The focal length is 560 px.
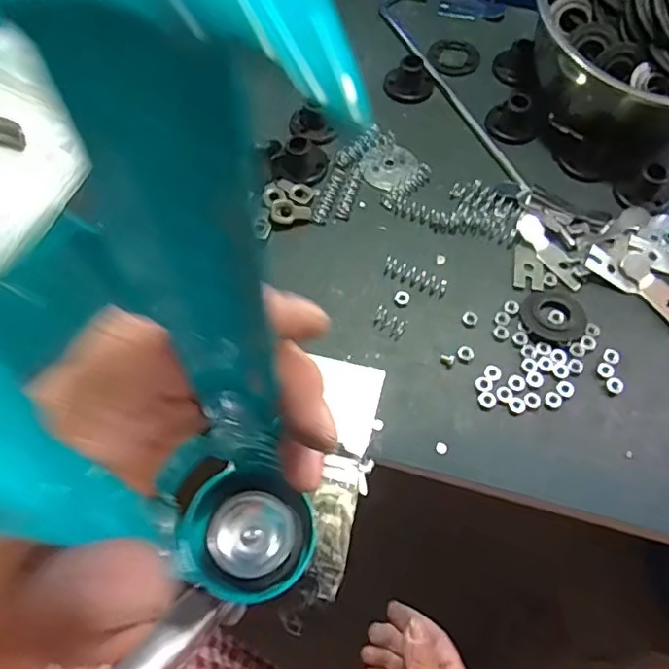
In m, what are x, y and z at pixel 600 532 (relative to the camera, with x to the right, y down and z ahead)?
(0.405, 0.301, 0.853)

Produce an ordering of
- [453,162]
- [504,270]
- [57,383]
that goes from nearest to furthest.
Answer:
1. [57,383]
2. [504,270]
3. [453,162]

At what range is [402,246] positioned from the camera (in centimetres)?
42.2

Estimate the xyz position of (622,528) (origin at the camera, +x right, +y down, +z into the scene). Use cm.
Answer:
(17.2, 11.6, 33.5)

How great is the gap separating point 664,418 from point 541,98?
0.275m

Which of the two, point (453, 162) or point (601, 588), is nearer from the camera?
point (453, 162)

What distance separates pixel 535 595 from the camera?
2.772 feet

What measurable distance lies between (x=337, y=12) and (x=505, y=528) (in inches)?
28.94

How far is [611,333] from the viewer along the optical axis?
15.11 inches

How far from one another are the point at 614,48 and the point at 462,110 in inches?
4.75

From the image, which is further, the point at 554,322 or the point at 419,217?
the point at 419,217

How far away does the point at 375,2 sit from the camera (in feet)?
1.815

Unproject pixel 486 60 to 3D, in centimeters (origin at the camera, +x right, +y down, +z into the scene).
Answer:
(14.0, -25.2, 51.4)

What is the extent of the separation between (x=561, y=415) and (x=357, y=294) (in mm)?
159

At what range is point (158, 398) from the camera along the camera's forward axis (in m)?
0.143

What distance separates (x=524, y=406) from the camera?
36.0 cm

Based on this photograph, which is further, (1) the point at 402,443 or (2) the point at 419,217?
(2) the point at 419,217

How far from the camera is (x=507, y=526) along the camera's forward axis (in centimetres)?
85.9

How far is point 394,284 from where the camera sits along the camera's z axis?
40.6cm

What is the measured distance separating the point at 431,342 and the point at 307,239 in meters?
0.122

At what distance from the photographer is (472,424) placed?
35.7 cm

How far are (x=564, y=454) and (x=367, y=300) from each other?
0.164m

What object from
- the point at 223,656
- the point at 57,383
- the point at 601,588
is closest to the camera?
the point at 57,383
